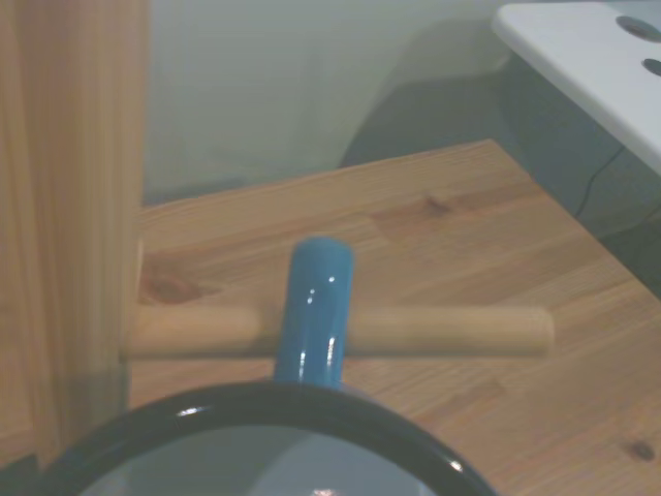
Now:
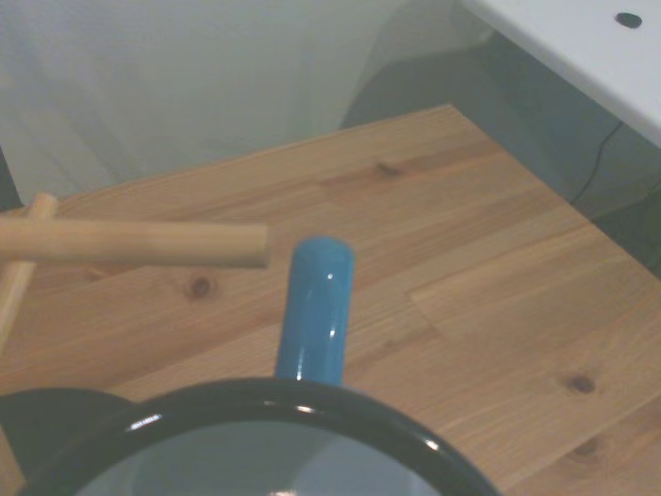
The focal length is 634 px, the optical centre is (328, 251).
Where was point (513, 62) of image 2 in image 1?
[520, 89]
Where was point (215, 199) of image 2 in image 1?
[267, 226]
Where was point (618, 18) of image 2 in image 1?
[645, 63]
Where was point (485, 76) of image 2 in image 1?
[492, 101]
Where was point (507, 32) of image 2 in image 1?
[540, 67]
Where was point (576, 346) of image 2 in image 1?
[634, 410]
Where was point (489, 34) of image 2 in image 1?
[505, 61]
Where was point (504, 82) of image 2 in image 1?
[509, 107]
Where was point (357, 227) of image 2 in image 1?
[412, 267]
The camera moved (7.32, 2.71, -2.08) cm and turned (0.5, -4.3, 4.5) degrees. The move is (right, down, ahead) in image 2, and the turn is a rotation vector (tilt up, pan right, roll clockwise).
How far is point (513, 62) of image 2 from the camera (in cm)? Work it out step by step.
Match in image 1: (520, 89)
Lens distortion: small
Without the rotation = (520, 89) rotated by (-0.5, 4.3, -4.5) degrees = (559, 74)
Shift in x = 559 - 513 = 46 px
Pixels from centre = 559 - 328 = 231 px
Depth = (focal length * move right - pixels from centre * move ahead) / shift = (634 * 7.32 - 231 * (-2.08)) / 46 = (4640.88 - (-480.48)) / 46 = 5121.36 / 46 = 111.3 cm
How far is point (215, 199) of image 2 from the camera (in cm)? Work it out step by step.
Match in image 1: (267, 226)
Lens distortion: small
Without the rotation = (267, 226) rotated by (-0.5, 4.3, -4.5) degrees = (313, 235)
Shift in x = 313 - 215 = 98 px
Pixels from centre = 313 - 328 = -15 px
Depth = (focal length * move right - pixels from centre * move ahead) / shift = (634 * 7.32 - (-15) * (-2.08)) / 98 = (4640.88 - 31.2) / 98 = 4609.68 / 98 = 47.0 cm
